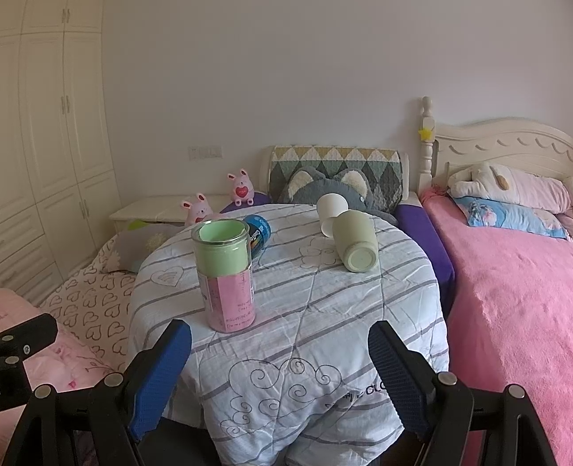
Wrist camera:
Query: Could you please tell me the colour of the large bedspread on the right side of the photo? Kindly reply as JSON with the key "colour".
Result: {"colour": "pink"}
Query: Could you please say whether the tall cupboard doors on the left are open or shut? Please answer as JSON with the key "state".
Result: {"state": "shut"}
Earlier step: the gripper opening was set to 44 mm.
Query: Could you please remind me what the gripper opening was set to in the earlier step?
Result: 44 mm
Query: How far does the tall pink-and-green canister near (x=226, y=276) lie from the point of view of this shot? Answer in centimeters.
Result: Looks like 29.5 cm.
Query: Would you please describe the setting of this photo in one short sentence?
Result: It is a bedroom with a bed and tall white cupboards.
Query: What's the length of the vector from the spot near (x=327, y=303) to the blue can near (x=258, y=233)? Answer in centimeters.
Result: Roughly 19.3 cm.
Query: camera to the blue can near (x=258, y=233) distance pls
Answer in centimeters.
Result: It's roughly 49.3 cm from the lens.
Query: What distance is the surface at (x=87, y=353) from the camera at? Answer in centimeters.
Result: Estimated at 58.1 cm.
